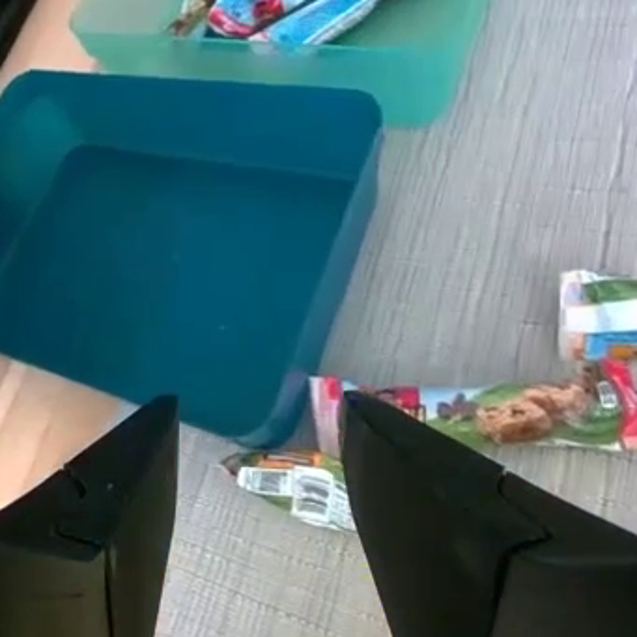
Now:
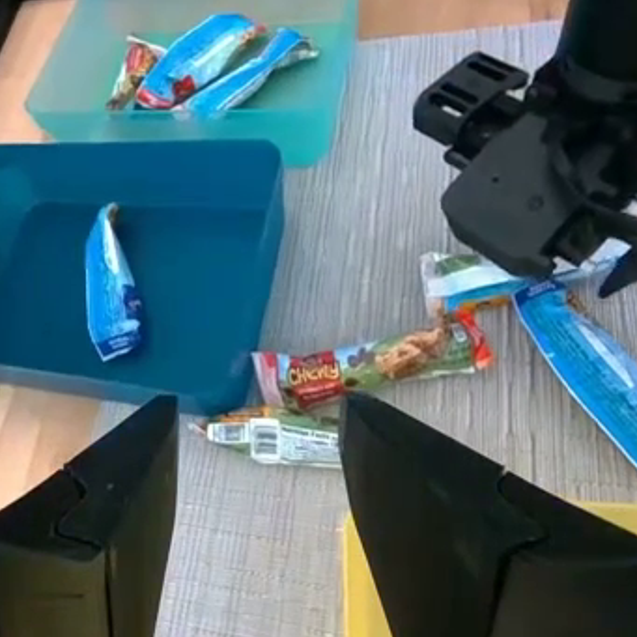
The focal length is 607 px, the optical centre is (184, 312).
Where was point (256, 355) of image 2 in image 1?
[315, 381]
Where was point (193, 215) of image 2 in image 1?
[260, 179]
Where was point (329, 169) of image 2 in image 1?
[446, 133]
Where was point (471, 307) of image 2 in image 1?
[627, 354]
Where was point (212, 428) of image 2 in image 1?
[244, 473]
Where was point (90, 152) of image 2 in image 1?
[138, 88]
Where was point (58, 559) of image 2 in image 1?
on the gripper
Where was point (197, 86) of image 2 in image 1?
[285, 9]
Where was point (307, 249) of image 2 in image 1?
[401, 240]
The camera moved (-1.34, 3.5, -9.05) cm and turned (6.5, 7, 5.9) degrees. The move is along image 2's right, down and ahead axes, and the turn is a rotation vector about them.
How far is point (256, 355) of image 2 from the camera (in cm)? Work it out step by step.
In image 1: (315, 381)
Lens distortion: small
With the camera's turn undone = (315, 381) rotated by (-6.5, -7, -5.9) degrees = (251, 440)
Disparity in y = 440 - 355 = 85 px
Pixels from centre = 440 - 312 = 128 px
Depth = (focal length * move down - pixels from centre * move ahead) / disparity = (607 * 3.5 - 128 * (-9.05)) / 85 = (2124.5 - (-1158.4)) / 85 = 3282.9 / 85 = 38.6 cm
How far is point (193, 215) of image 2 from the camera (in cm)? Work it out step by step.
In image 1: (260, 179)
Lens distortion: small
With the camera's turn undone = (260, 179) rotated by (-6.5, -7, -5.9) degrees = (175, 247)
Disparity in y = 247 - 215 = 32 px
Pixels from centre = 247 - 312 = -65 px
Depth = (focal length * move down - pixels from centre * move ahead) / disparity = (607 * 3.5 - (-65) * (-9.05)) / 32 = (2124.5 - 588.25) / 32 = 1536.25 / 32 = 48.0 cm
